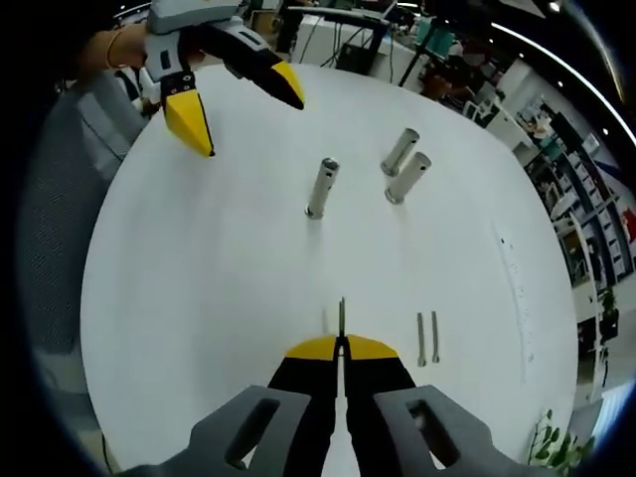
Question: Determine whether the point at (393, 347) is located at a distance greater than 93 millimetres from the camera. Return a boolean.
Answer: True

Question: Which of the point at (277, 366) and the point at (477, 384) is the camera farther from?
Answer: The point at (477, 384).

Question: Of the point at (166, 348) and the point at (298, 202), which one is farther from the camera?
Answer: The point at (298, 202).

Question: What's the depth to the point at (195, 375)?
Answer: 112 millimetres.

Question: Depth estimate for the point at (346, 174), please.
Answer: 234 millimetres.

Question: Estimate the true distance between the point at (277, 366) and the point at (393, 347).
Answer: 98 millimetres.

